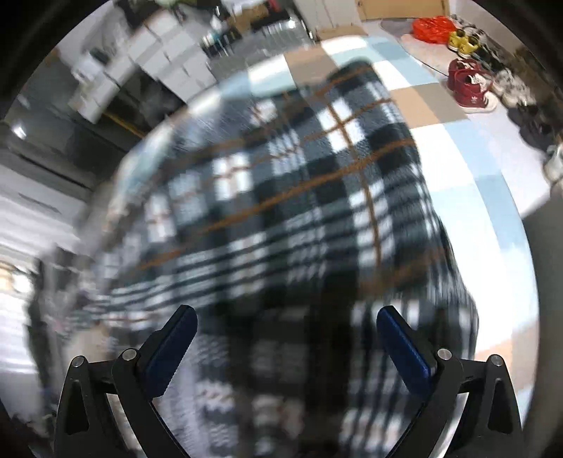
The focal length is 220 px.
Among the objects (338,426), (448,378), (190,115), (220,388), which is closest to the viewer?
(448,378)

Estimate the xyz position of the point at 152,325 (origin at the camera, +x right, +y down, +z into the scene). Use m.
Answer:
(-0.150, 0.093, 0.198)

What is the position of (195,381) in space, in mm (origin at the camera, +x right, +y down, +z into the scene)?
(-88, 134, 166)

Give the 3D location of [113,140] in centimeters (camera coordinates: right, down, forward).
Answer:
(-133.4, -78.4, 112.7)

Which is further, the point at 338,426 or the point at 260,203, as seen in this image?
the point at 260,203

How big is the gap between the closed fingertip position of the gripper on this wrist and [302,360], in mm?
46

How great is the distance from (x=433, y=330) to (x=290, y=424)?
120 millimetres

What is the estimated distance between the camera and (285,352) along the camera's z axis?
0.141 metres

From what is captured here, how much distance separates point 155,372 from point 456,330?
16.0cm

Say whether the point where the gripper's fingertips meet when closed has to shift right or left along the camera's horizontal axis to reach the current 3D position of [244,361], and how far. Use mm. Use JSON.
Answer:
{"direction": "left", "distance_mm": 35}

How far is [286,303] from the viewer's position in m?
0.153

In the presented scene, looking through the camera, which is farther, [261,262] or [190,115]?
[190,115]

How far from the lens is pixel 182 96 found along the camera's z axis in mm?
1026

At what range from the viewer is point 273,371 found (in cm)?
14.0

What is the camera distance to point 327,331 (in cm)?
13.5

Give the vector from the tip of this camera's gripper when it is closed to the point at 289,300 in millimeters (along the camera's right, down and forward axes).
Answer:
(1, 5, 23)

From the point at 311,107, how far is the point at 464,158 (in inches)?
5.84

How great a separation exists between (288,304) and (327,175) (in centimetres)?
9.9

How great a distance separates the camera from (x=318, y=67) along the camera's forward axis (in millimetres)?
211

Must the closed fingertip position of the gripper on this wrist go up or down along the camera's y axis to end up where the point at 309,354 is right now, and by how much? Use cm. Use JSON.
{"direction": "down", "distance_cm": 4.0}

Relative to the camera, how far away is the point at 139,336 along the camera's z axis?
0.203 metres

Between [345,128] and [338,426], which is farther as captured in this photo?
[345,128]

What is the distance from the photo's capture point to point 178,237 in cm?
21.0

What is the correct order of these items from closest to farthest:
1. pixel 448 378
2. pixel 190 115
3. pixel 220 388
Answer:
pixel 448 378 < pixel 220 388 < pixel 190 115

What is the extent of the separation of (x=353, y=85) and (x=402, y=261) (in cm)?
17.4

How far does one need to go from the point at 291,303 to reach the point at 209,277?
8.4 cm

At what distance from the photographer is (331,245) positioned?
149 mm
